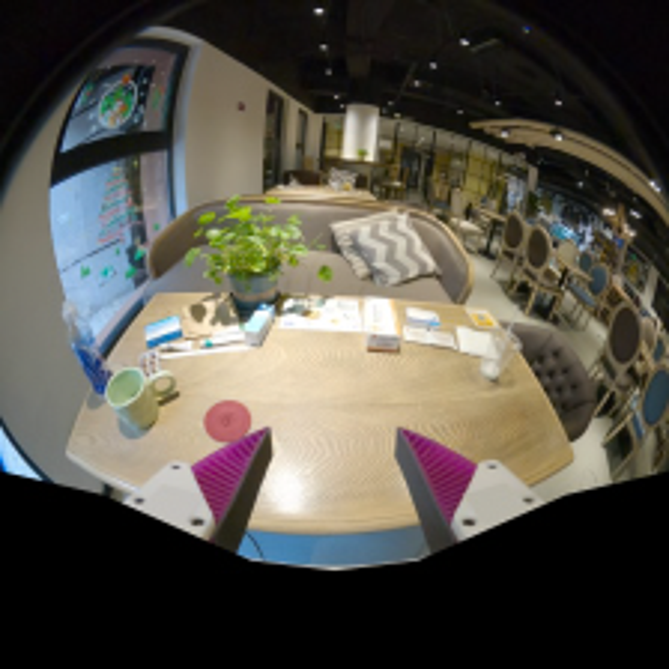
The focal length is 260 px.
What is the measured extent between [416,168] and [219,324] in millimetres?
6234

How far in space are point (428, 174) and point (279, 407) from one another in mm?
6440

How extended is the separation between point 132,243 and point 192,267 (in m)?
0.50

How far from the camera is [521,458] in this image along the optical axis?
376 mm

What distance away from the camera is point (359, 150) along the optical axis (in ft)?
13.26

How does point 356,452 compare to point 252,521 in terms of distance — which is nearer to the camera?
point 252,521

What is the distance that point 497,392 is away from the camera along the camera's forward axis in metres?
0.52

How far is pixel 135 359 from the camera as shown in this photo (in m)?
0.50

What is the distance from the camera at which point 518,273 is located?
272.7 cm

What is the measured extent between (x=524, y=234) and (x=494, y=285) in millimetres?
809

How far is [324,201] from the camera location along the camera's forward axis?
1472mm

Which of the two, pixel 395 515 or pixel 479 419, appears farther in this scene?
pixel 479 419

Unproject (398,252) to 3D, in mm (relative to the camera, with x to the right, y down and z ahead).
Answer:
(340, -438, 1345)

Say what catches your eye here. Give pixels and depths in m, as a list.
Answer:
- green cup (126, 386): 0.390 m
- cup among scattered papers (494, 362): 0.541 m
- potted plant (252, 246): 0.556 m

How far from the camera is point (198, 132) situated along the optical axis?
1.31 m

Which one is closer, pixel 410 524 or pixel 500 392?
pixel 410 524

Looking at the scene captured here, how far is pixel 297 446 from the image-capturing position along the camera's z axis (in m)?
0.40

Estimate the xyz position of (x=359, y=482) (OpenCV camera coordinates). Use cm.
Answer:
(3.7, 23.3, 35.8)
